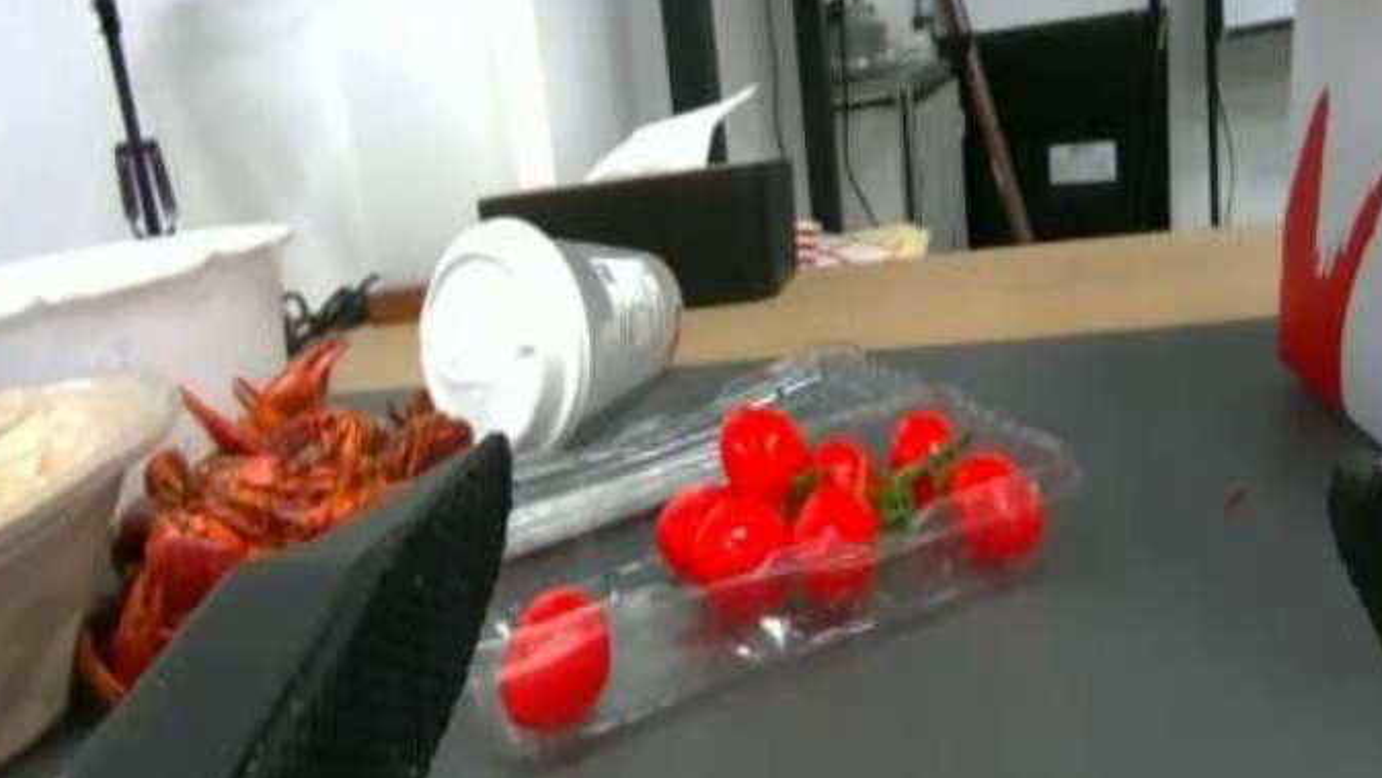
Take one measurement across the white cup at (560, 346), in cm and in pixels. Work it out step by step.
True size ≈ 13.2 cm
Edges: (424, 310), (658, 372)
Apparent size = √((658 − 424)² + (372 − 310)²) = 242 px
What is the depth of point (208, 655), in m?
0.09
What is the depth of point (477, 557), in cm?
11.6
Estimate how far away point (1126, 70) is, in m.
2.60
